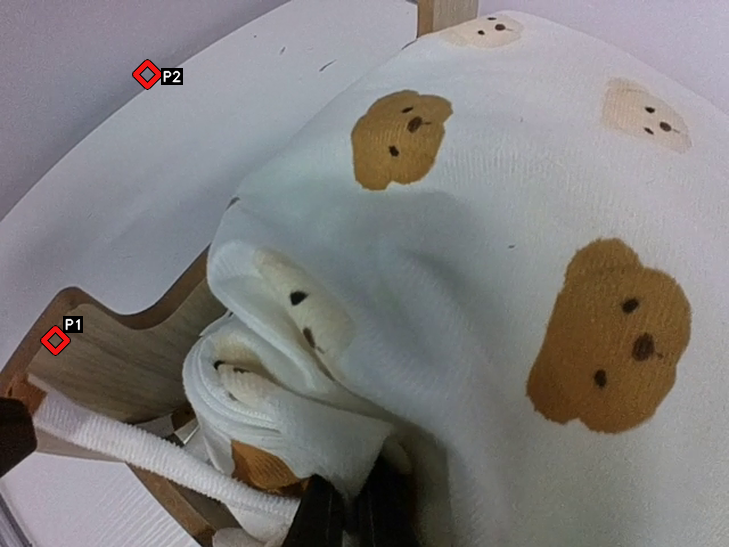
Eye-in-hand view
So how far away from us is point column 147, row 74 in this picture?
38.6 cm

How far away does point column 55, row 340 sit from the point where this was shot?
11.2 cm

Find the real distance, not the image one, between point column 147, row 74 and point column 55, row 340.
40.7 cm

